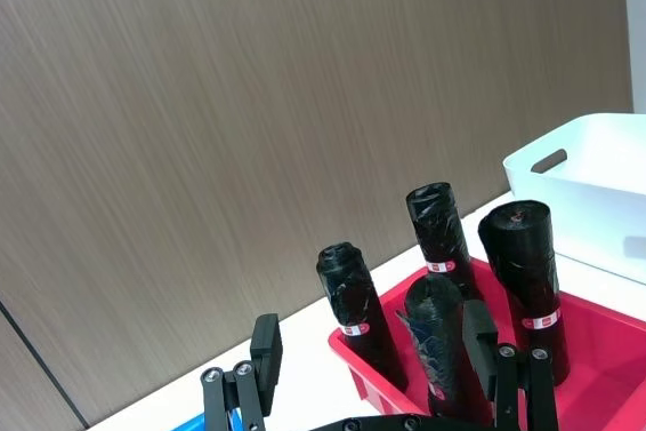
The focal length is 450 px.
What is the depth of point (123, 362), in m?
0.520
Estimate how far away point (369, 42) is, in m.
0.587
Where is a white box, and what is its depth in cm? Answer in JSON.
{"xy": [631, 192], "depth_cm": 41.9}
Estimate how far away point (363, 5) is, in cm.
57.3
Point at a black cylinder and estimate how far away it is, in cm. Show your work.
Location: (342, 271)
Edge pixels: (341, 328), (383, 311)
Size in the image = √((383 − 341)² + (328 − 311)²) = 45 px
Real size ≈ 4.1 cm
Distance from the camera = focal length × real size / size in the image = 450 × 4.1 / 45 = 41.0 cm
